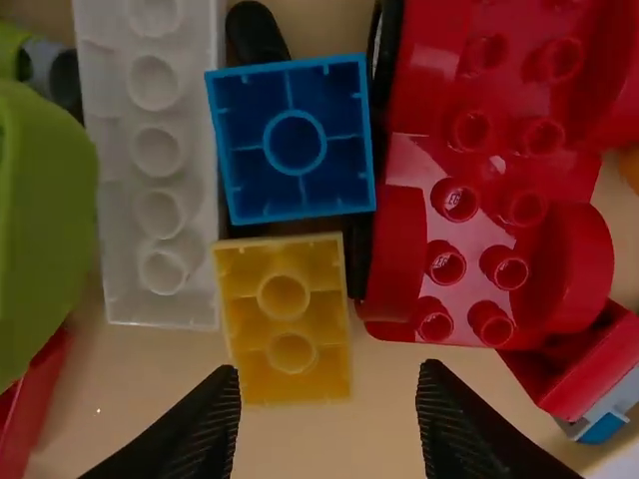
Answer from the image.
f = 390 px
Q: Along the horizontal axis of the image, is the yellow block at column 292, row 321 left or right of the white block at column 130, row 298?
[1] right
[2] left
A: 1
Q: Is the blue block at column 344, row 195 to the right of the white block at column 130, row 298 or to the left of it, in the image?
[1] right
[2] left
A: 1
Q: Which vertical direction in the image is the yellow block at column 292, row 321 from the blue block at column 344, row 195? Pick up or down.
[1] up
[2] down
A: 2
